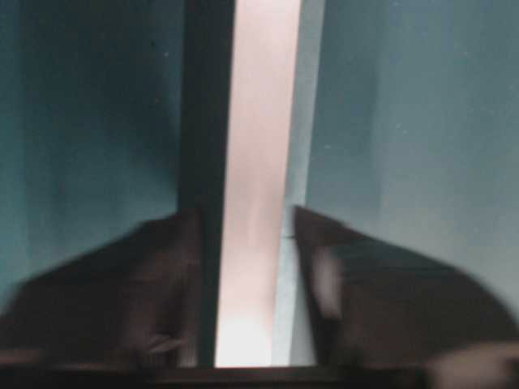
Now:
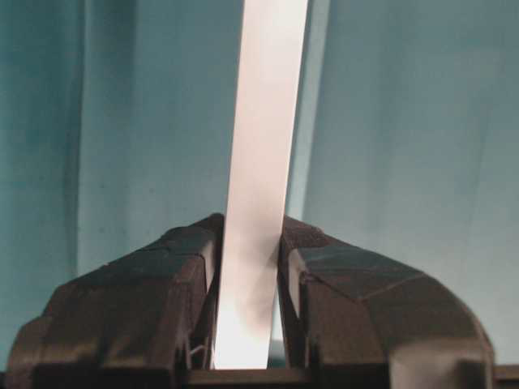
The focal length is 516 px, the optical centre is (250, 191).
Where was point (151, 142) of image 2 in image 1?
out of view
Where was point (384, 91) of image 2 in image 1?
out of view
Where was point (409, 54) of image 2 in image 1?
out of view
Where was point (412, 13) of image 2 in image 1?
out of view
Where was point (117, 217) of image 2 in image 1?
out of view
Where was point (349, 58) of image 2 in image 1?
out of view
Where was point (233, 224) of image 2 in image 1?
moved
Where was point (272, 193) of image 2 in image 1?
moved
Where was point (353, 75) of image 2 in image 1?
out of view
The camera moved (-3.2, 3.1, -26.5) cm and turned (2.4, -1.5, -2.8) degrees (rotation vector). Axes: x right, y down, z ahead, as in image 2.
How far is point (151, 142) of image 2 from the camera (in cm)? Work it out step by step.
Same point in image 1: out of view, so can't triangulate
Depth by eye ≈ 42.4 cm
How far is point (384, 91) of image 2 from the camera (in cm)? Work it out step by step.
Same point in image 1: out of view, so can't triangulate
Depth by eye ≈ 41.2 cm
